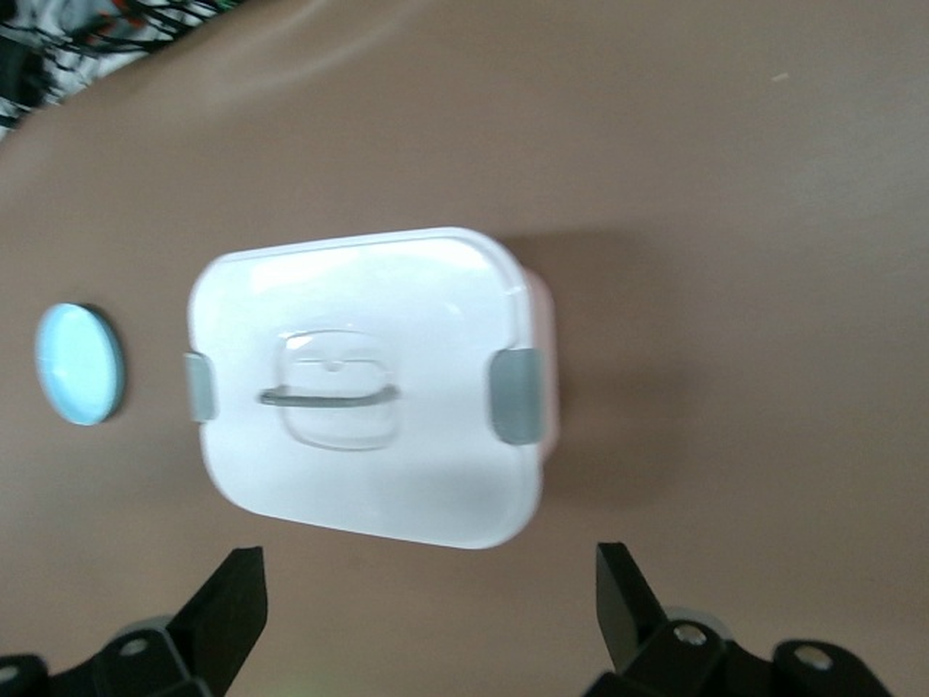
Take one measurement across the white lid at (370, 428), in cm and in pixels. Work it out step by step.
True size ≈ 24.0 cm
Opposite edges: (370, 235), (370, 533)
Size in pixels = 533 - 235 = 298 px
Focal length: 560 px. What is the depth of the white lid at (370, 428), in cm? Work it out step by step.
Depth = focal length · true size / size in pixels = 560 · 24.0 / 298 = 45.1 cm
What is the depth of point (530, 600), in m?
0.57
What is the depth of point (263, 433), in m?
0.50
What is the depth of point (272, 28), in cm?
62.9
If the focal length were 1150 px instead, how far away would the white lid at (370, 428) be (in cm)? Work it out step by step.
Depth = focal length · true size / size in pixels = 1150 · 24.0 / 298 = 92.6 cm
